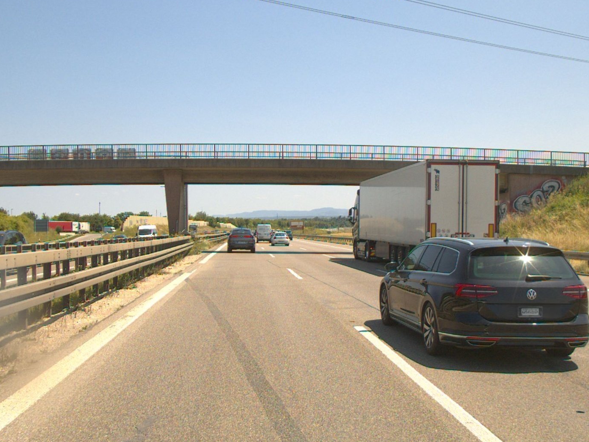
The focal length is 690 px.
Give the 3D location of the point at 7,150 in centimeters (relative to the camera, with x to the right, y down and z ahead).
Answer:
(-2005, -470, 4748)

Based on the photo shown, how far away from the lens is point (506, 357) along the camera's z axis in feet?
21.7

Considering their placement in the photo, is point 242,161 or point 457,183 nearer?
point 457,183

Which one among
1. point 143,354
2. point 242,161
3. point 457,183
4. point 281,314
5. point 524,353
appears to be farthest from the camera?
point 242,161

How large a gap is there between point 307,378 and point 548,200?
139ft

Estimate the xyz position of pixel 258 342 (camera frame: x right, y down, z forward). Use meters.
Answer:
(-0.51, 1.65, 9.84)

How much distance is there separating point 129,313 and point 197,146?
3601 centimetres

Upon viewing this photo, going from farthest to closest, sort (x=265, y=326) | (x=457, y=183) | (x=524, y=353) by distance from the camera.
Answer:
(x=457, y=183) > (x=265, y=326) > (x=524, y=353)

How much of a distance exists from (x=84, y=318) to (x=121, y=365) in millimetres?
4711

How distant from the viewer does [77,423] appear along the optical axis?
5608 mm

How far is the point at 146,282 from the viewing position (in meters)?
21.3

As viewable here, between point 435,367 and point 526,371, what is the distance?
1.76 metres

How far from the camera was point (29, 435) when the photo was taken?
5.21 metres

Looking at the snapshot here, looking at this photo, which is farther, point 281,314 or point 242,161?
point 242,161

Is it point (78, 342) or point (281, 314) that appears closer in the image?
point (78, 342)

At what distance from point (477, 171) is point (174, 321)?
14.6 meters

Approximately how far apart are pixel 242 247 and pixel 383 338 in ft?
121

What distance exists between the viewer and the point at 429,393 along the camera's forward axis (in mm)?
6800

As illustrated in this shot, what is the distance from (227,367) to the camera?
26.4 feet

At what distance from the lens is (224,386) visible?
276 inches

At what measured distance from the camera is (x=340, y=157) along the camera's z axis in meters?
53.9

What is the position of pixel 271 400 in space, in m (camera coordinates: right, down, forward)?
(-0.22, 1.60, 6.45)

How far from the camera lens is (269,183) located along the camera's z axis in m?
49.7
